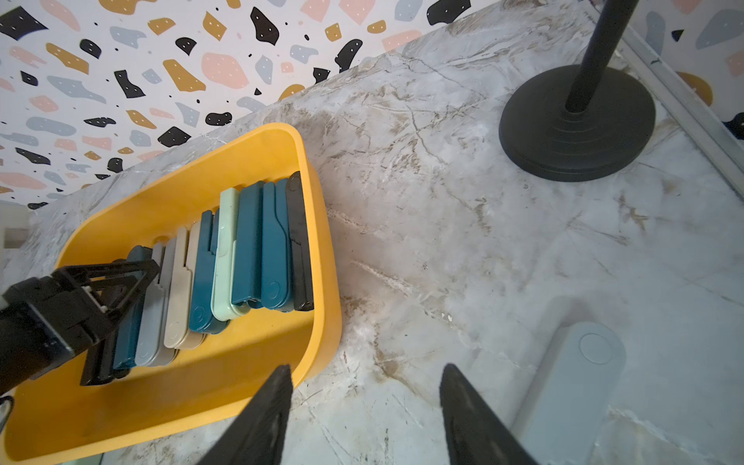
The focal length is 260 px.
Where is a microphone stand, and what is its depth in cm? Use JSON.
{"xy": [575, 124], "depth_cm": 22.4}
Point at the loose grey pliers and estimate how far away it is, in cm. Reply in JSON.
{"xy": [571, 383], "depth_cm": 16.0}
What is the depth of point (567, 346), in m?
0.167
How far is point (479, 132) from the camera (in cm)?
27.4
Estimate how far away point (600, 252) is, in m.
0.201
